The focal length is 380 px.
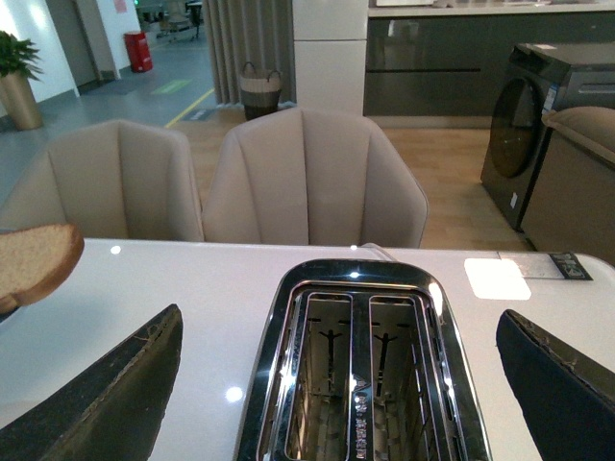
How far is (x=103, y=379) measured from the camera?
7.1cm

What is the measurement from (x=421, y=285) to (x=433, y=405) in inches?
4.31

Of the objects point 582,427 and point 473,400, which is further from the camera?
point 473,400

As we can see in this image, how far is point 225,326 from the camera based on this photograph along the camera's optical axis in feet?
1.87

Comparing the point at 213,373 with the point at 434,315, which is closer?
the point at 434,315

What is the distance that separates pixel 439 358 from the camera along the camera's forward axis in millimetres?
279

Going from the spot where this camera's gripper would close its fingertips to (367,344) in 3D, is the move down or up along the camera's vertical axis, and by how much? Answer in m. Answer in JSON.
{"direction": "down", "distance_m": 0.061}

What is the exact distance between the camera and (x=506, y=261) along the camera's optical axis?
68.3 cm

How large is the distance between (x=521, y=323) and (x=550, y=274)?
0.67 m

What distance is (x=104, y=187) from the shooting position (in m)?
0.88

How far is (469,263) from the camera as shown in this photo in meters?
0.68

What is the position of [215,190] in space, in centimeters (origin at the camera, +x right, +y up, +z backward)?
(-19.5, 9.4, -81.4)

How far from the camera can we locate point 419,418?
28.0 cm

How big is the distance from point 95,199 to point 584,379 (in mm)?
981

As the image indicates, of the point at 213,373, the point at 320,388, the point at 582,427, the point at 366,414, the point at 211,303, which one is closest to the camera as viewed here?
the point at 582,427

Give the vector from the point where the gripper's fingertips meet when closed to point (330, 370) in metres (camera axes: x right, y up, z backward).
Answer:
(0.016, -0.119, -0.296)

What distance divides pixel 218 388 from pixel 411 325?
27.7cm

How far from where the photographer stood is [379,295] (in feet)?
1.09

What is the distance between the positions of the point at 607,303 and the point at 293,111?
69.7 cm

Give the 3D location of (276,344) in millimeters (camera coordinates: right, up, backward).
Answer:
(-24, -85, -294)

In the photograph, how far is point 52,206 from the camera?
870mm

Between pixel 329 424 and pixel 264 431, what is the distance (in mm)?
193

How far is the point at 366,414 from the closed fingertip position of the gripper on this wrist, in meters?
0.17

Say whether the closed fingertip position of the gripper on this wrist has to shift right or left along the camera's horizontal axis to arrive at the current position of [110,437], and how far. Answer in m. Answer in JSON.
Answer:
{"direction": "left", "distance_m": 0.044}

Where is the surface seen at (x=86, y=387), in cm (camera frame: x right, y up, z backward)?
(-4.0, -2.8, -6.9)

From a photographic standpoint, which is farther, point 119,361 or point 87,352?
point 87,352

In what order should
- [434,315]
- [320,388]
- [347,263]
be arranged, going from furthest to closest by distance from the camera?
[320,388]
[347,263]
[434,315]
